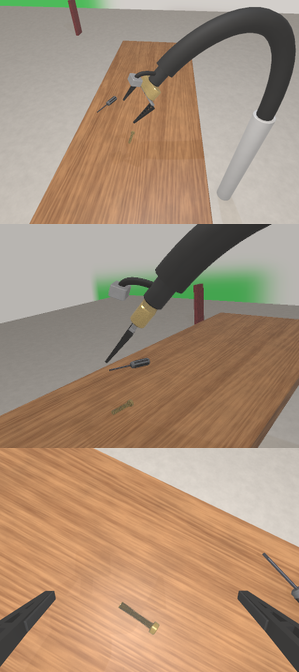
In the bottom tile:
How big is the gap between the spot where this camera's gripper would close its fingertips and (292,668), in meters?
0.258

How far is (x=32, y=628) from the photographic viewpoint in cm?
22.9

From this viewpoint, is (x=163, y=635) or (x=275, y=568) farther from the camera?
(x=275, y=568)

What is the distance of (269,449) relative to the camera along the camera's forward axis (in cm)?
147.7

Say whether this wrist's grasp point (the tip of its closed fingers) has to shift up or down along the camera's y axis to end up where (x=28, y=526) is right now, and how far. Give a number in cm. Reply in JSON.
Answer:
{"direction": "up", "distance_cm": 7.1}

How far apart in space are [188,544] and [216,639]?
140 mm

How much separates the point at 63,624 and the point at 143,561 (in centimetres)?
13.3

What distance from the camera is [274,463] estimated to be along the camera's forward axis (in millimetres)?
1422

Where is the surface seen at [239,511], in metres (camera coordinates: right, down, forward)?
(0.585, -0.318, 1.213)

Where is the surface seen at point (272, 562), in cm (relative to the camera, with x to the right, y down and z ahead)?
(18.7, 0.4, 28.3)

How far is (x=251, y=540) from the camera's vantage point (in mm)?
310

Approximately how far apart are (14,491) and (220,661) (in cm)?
39.3

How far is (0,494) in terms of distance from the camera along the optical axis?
0.293 metres

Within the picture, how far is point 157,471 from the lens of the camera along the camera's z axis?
49.99 inches

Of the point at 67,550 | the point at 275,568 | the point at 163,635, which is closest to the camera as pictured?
the point at 163,635

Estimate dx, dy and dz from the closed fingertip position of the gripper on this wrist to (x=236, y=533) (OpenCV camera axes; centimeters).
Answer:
(14.8, -6.4, 20.0)

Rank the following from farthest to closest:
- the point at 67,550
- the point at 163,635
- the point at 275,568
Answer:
the point at 275,568 → the point at 67,550 → the point at 163,635

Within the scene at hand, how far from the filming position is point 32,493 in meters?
0.300

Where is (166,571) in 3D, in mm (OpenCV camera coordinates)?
(25, 18, 274)

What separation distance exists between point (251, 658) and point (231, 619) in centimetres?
5.2

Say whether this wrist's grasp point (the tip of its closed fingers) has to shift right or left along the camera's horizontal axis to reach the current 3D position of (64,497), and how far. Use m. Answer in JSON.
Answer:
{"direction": "left", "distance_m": 0.137}

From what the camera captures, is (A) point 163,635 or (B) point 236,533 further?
(B) point 236,533

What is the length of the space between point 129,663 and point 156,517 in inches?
8.46

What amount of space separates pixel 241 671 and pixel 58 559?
11.23 inches

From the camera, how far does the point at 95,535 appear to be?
283mm

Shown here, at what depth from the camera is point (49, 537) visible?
10.81 inches
